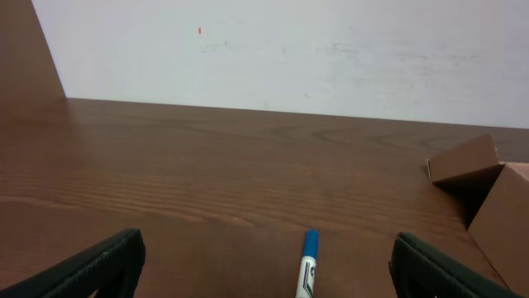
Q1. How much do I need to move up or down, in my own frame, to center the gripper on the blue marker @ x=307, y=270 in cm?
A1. 14.6 centimeters down

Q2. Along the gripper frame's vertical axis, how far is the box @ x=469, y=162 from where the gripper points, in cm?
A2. 8.6 centimeters down

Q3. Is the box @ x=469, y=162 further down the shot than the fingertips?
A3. no

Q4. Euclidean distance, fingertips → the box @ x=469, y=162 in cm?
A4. ~34.1 centimeters

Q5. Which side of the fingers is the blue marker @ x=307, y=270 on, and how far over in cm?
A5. 4.0 centimeters to the right

